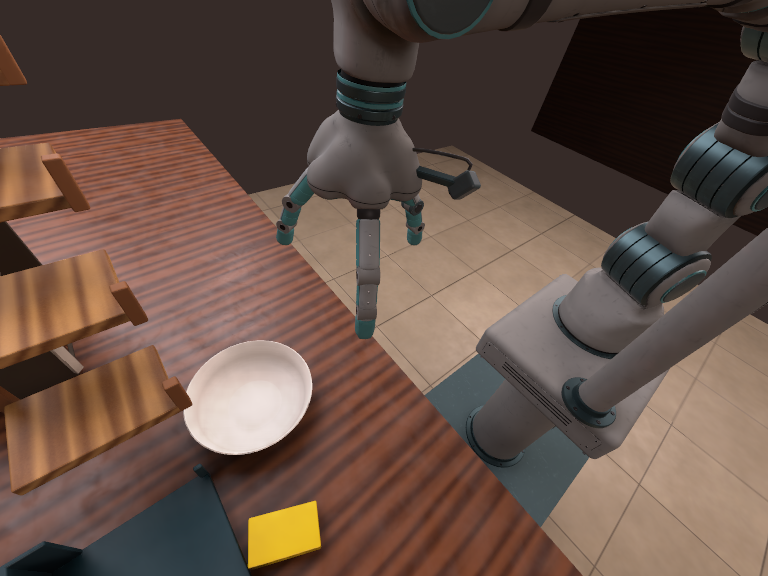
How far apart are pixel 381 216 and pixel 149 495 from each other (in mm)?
2228

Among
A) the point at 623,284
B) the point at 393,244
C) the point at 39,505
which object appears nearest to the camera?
the point at 39,505

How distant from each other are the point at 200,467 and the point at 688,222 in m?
0.75

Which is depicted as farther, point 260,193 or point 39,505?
point 260,193

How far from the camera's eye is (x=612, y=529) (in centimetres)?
124.4

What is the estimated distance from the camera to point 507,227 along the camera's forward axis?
2.61 meters

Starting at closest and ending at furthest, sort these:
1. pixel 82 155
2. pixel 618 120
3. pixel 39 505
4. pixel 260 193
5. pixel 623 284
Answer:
pixel 39 505 < pixel 623 284 < pixel 82 155 < pixel 260 193 < pixel 618 120

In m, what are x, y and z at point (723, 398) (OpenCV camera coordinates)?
(1.801, 0.586, 1.735)

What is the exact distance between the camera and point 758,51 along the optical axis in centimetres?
33.5

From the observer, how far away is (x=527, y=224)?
2.68 m

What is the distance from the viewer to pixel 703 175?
1.434 ft

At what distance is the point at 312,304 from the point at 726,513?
1903 mm

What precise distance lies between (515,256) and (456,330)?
900 millimetres

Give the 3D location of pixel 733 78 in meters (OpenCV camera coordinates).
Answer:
(3.033, -1.818, 2.837)

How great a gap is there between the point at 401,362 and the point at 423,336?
21.1cm

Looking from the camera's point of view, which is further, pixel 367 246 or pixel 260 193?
pixel 260 193

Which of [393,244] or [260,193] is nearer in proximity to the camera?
[393,244]

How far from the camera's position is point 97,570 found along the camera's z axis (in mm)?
365

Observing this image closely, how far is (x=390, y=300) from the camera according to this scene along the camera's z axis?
1.90m

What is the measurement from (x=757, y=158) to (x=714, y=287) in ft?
0.58

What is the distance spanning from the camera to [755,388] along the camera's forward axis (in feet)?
5.94

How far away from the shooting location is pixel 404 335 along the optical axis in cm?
174.2

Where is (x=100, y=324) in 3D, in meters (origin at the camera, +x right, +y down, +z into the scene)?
(-0.291, 0.037, 0.335)
